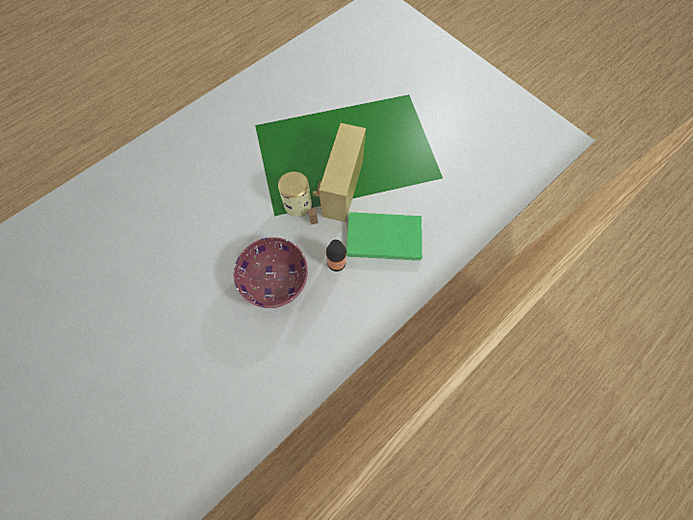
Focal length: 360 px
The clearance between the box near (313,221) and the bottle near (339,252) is 9.8 cm.
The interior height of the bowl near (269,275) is 6.9 cm.
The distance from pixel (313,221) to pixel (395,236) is 21.6 cm.
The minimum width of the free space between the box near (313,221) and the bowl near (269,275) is 8.9 cm.
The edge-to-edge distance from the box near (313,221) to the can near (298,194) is 1.5 cm.
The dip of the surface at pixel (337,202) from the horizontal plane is 90 deg.
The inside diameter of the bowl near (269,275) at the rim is 16.6 cm.
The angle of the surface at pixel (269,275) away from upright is 90 deg.
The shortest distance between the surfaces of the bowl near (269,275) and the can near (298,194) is 9.3 cm.
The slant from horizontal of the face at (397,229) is 0 deg.
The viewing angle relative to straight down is 20 deg.
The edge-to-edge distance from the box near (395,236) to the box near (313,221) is 8.0 cm.
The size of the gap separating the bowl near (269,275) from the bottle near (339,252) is 4.9 cm.
